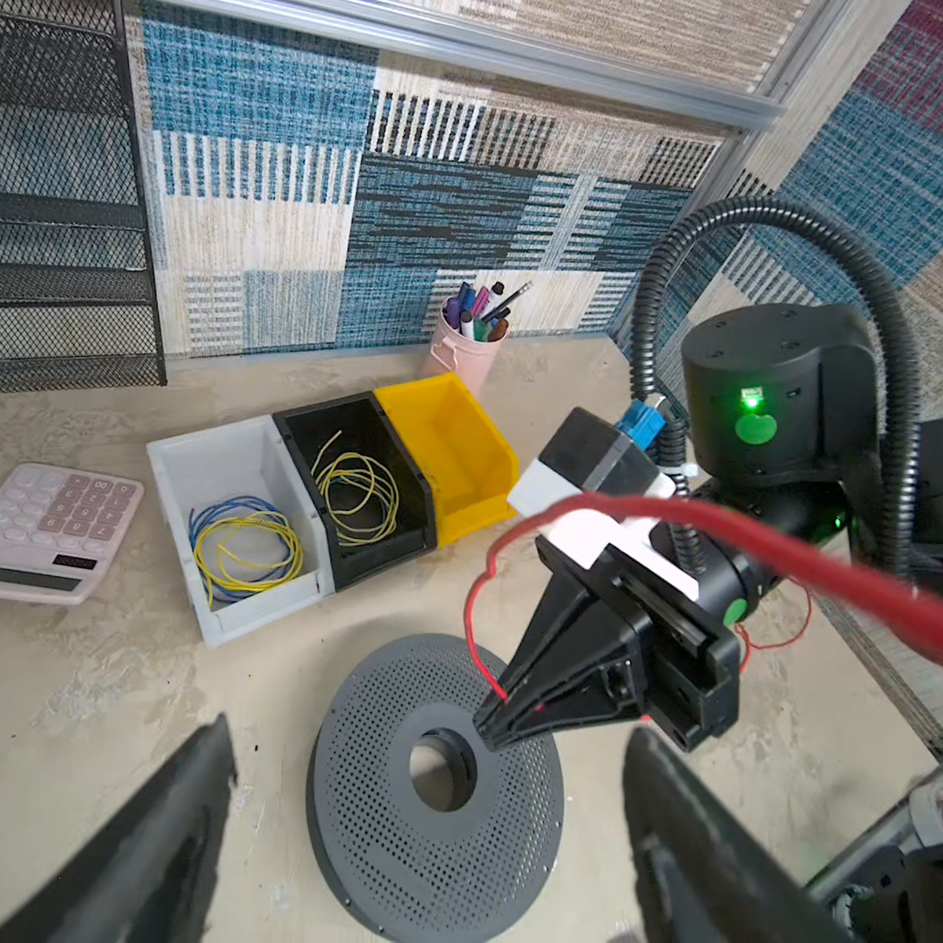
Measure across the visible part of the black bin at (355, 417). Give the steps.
Actual size ≈ 18.3 cm
Opposite edges: (332, 400), (392, 565)
Size in pixels = sqrt((392 - 332)^2 + (565 - 400)^2) = 176 px
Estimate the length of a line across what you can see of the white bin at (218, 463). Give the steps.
Actual size ≈ 18.6 cm
Opposite edges: (215, 427), (274, 620)
Size in pixels = sqrt((274 - 215)^2 + (620 - 427)^2) = 202 px
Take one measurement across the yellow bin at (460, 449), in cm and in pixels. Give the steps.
Actual size ≈ 18.6 cm
Opposite edges: (425, 378), (487, 525)
Size in pixels = sqrt((487 - 425)^2 + (525 - 378)^2) = 160 px
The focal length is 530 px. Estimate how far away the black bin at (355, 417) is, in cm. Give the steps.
Distance = focal length * actual size / size in pixels = 530 * 18.3 / 176 = 55.1 cm
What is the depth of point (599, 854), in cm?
46.6
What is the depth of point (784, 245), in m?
0.751
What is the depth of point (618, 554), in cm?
24.9
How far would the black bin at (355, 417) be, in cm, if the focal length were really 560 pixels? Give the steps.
Distance = focal length * actual size / size in pixels = 560 * 18.3 / 176 = 58.2 cm
